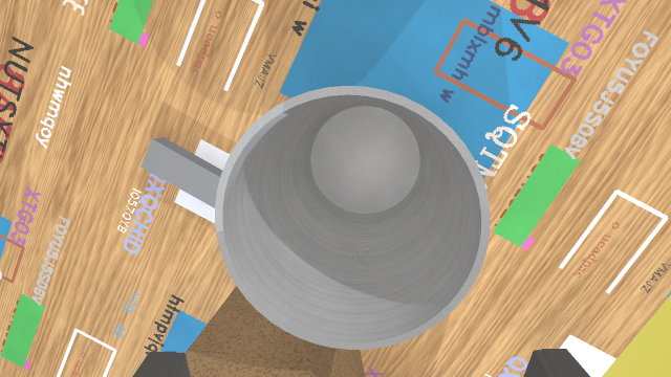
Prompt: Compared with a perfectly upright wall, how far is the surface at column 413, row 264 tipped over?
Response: 1°.

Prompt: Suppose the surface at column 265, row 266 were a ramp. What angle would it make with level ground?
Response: 90°.

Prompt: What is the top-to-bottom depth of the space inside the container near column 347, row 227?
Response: 14.1 cm.

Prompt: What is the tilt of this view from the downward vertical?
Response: 14°.

